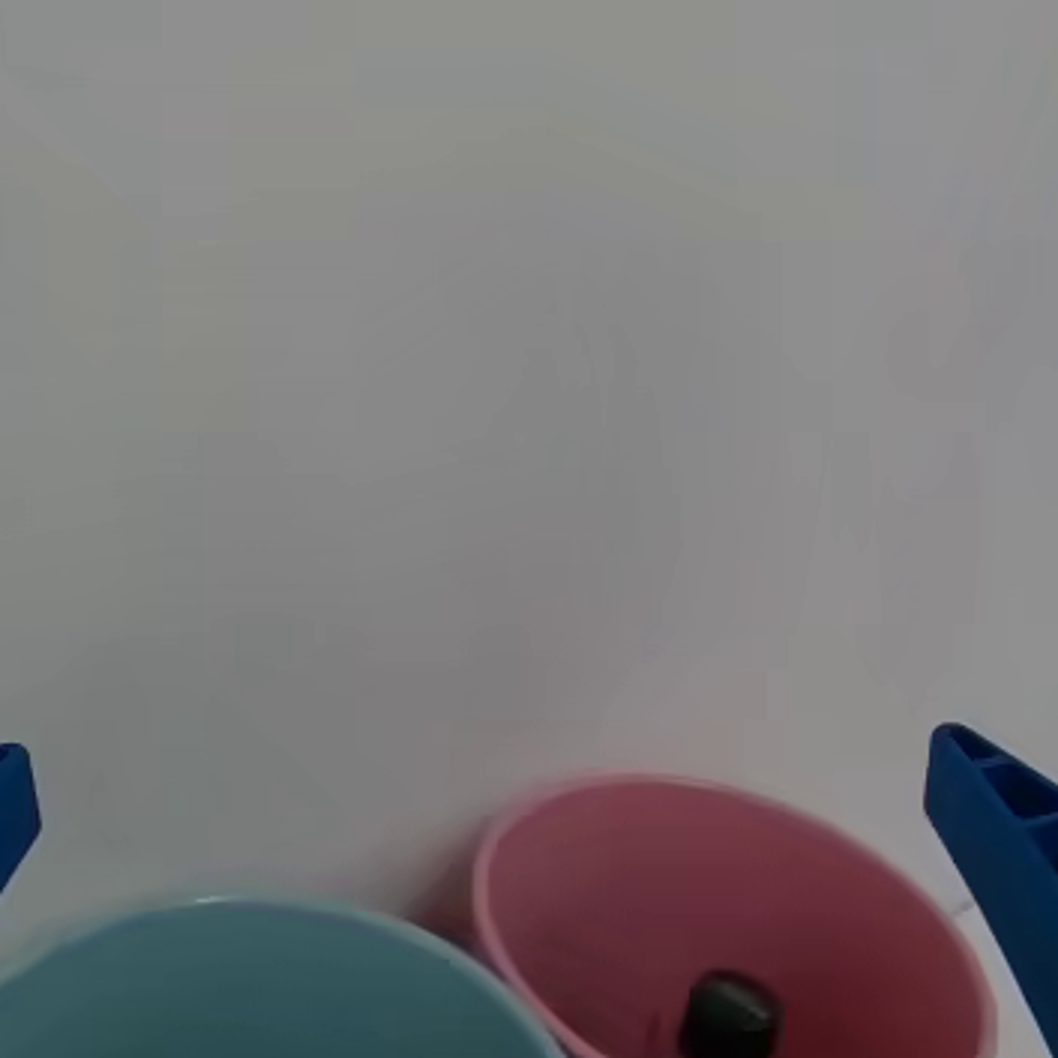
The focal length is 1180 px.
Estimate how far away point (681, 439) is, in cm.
43.2
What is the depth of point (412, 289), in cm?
34.0
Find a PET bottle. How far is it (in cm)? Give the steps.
Pixel: (732, 1035)
Opposite edges: (679, 1027), (775, 1051)
Span in the image = √((775 - 679)² + (1051 - 1027)²) = 99 px
Real span ≈ 3.5 cm
Distance = focal length · real span / span in the image = 1180 · 3.5 / 99 = 41.7 cm
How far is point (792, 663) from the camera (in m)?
0.521
